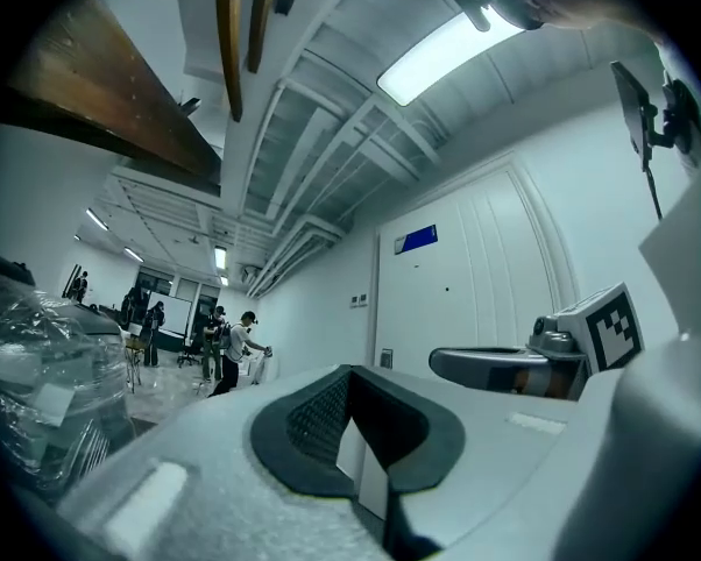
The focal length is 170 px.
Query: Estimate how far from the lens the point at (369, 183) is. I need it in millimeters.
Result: ~1479 millimeters
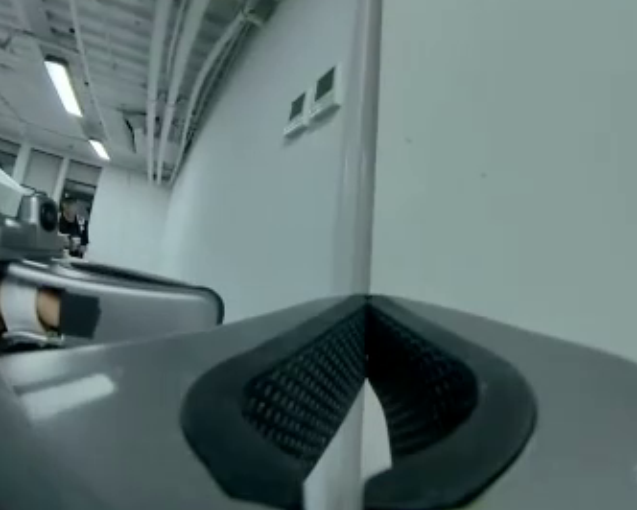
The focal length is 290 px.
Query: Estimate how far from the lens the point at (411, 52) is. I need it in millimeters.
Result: ~179 millimeters
